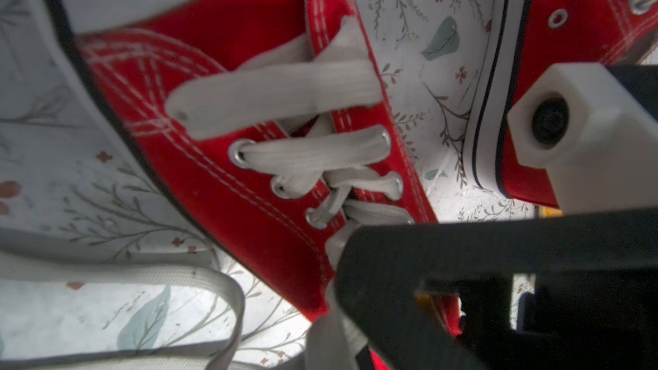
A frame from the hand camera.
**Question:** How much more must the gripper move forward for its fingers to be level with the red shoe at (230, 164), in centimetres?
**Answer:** 1.4 cm

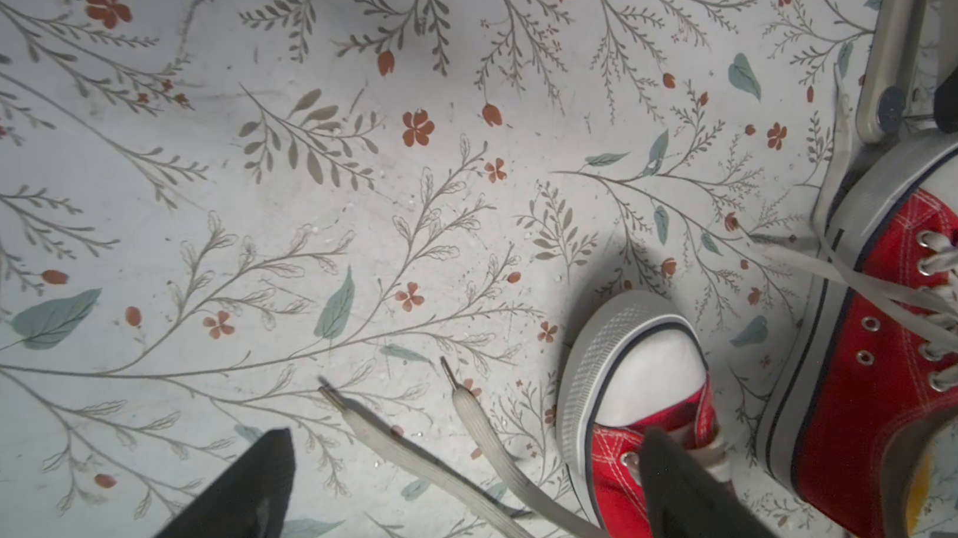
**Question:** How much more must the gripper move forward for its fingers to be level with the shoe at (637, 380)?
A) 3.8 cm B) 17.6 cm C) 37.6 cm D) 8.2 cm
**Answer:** D

